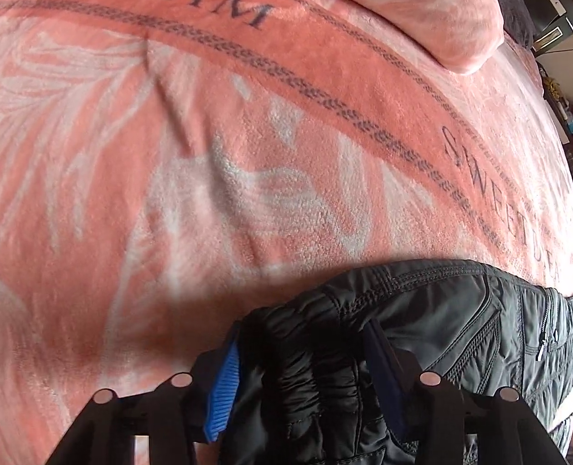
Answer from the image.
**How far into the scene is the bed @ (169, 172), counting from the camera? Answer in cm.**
~11.9 centimetres.

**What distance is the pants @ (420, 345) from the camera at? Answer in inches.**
~4.8 inches.

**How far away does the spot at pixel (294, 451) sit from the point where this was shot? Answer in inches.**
~3.6 inches.

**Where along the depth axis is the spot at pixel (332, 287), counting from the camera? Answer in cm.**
~12.3 centimetres.

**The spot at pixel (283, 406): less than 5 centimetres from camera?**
No.

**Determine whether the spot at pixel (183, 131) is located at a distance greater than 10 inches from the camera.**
No.

